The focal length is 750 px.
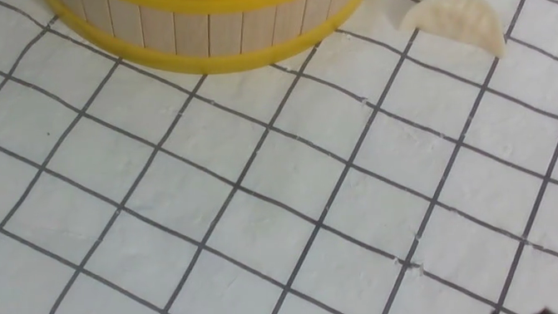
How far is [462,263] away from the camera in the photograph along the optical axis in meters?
0.386

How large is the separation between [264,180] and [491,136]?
0.128 m

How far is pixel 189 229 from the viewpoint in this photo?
0.384 m

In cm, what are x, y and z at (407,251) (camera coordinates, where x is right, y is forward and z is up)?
(6.5, 38.7, -4.8)

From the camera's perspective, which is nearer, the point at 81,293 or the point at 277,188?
the point at 81,293

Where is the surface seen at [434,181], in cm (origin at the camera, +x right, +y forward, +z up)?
(8.2, 40.8, -1.3)

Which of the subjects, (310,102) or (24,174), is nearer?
(24,174)

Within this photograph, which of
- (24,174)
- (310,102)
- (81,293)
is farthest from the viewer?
(310,102)

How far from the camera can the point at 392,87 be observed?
43.6 centimetres

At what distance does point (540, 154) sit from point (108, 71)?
0.243 meters

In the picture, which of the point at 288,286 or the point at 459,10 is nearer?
the point at 288,286

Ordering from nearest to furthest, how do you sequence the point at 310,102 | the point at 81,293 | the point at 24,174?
the point at 81,293
the point at 24,174
the point at 310,102

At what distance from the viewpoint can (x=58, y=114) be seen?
0.412 metres

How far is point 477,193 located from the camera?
0.407 meters

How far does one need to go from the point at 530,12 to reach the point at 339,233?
0.190 metres

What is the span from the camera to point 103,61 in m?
0.432

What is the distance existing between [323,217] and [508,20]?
0.175 metres

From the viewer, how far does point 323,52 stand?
44.5cm

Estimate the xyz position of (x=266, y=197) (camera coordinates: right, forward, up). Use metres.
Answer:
(-0.007, 0.396, -0.021)

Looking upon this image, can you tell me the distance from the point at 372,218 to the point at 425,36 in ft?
0.408

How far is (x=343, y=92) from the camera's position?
43.2 centimetres

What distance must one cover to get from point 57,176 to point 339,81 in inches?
6.53

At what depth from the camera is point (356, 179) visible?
40.6cm
